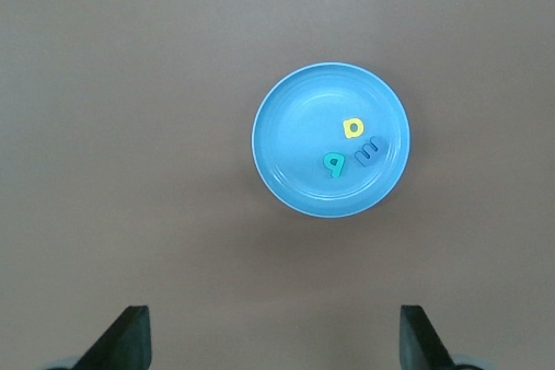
**Question:** How far ahead of your fingertips is the blue plate located at (330,136), counting only the way the gripper faces?
**Answer:** About 38.7 centimeters

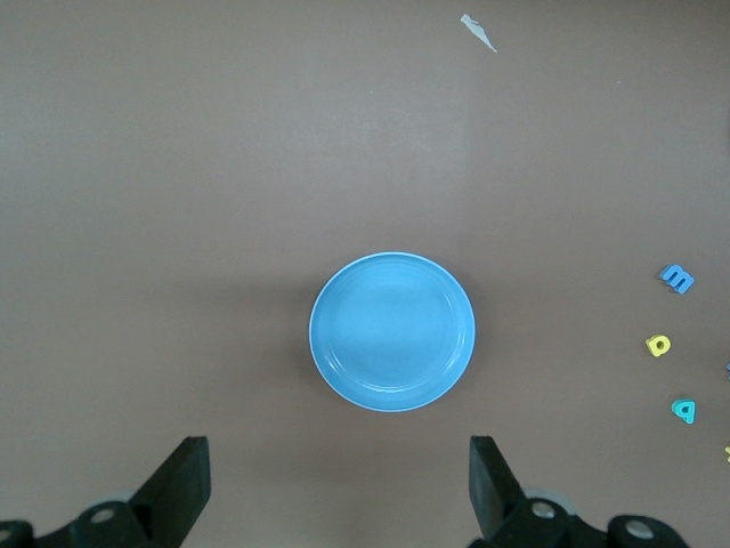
**Question:** How far ahead of your fingertips is the blue plate located at (391,324), counting only the way the gripper faces?
**Answer:** About 37.4 centimeters

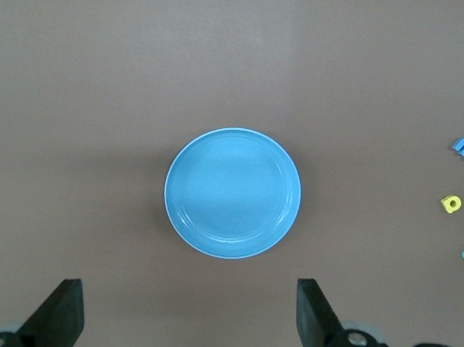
**Question:** How far ahead of your fingertips is the blue plate located at (232,183), counting only the way the gripper faces?
**Answer:** About 37.4 centimeters

